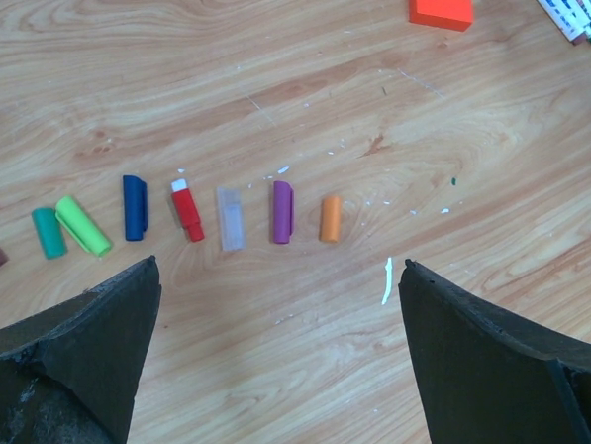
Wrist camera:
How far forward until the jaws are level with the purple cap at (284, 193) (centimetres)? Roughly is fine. 11 centimetres
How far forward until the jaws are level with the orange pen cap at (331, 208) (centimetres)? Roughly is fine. 11 centimetres
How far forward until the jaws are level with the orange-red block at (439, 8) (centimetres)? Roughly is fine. 27 centimetres
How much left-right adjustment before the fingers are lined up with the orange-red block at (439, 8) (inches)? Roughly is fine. Right by 5 inches
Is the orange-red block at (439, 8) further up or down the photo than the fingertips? Up
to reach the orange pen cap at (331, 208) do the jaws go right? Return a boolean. True
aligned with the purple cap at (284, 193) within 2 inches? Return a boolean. False
